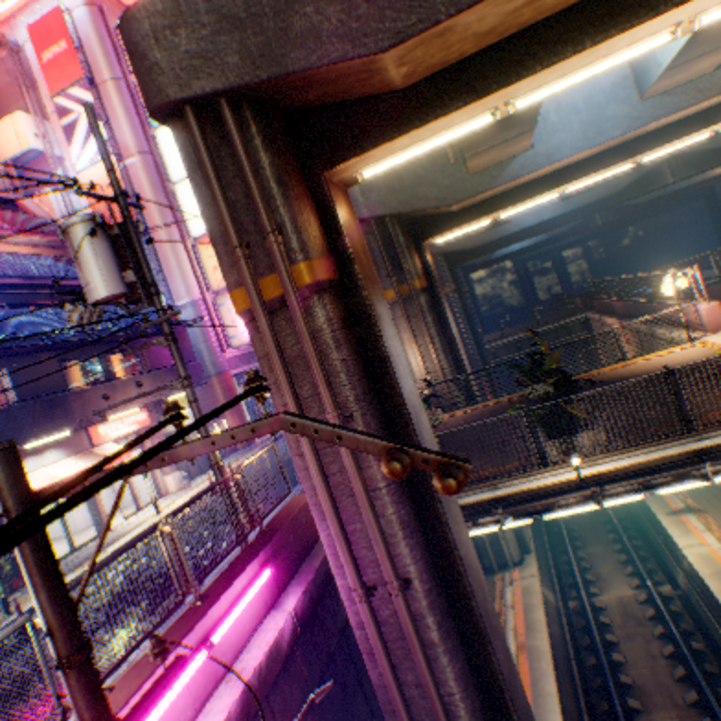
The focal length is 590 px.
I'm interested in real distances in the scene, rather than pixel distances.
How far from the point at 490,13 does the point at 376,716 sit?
11638 mm

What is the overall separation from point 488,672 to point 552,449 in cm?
448

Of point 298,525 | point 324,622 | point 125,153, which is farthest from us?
point 125,153

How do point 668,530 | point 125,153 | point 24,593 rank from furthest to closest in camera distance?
point 125,153, point 668,530, point 24,593

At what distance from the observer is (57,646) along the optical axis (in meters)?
3.39

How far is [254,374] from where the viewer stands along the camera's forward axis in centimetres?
317

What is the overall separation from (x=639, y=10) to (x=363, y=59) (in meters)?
3.64

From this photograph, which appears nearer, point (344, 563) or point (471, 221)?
point (344, 563)

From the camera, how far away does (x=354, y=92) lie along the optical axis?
338 inches

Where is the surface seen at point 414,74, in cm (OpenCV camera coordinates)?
(70, -397, 837)

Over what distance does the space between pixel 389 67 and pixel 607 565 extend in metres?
21.0

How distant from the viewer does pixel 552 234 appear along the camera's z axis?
66.0 m

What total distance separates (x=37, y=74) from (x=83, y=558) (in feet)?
97.7

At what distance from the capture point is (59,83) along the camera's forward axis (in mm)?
32037

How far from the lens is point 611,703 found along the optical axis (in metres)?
15.8

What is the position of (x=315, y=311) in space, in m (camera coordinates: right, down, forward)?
(-0.70, -0.71, 8.57)

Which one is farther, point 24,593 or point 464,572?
point 24,593

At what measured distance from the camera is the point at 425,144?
957cm

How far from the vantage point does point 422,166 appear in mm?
21053

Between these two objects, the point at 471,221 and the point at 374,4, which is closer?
the point at 374,4

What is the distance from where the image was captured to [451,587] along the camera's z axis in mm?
9449

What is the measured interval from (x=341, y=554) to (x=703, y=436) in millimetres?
7163

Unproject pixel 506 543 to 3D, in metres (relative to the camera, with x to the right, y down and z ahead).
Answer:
(5.26, 6.79, 22.59)
